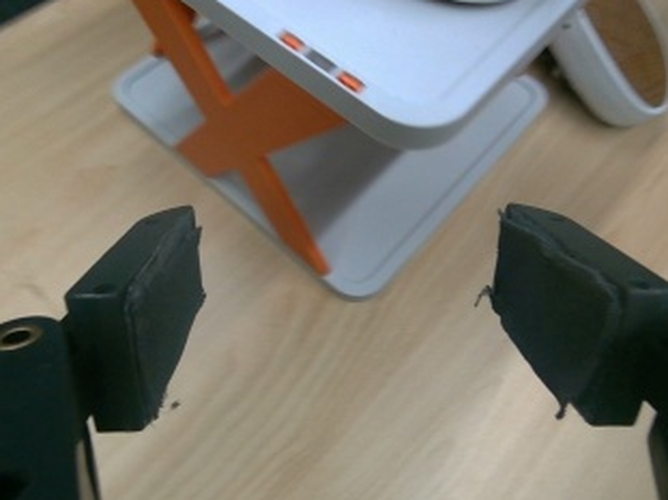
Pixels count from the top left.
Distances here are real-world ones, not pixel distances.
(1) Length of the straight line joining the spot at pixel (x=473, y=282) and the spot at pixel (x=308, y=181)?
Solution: 0.133 metres.
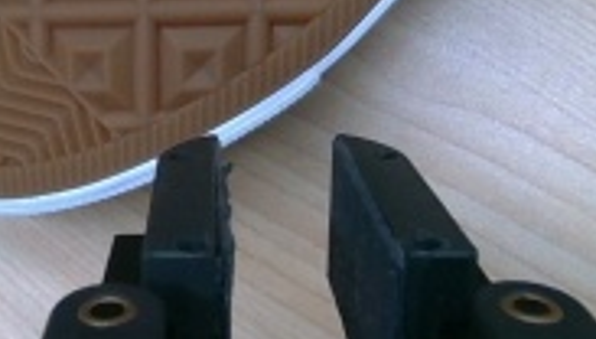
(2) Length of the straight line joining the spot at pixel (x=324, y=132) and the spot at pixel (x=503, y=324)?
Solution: 0.125 metres.
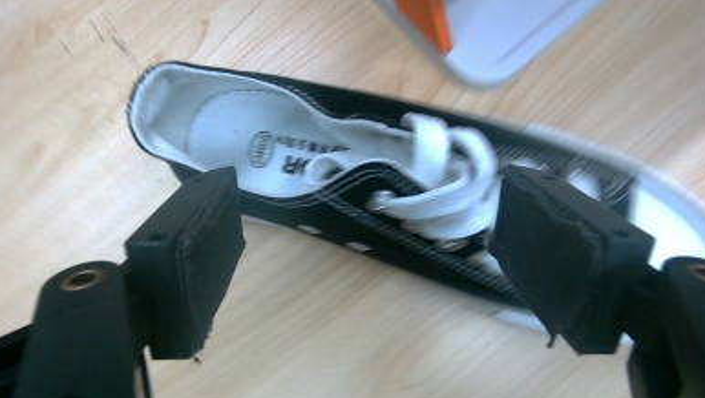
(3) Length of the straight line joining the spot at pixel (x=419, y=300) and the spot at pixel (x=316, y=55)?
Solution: 0.146 metres.
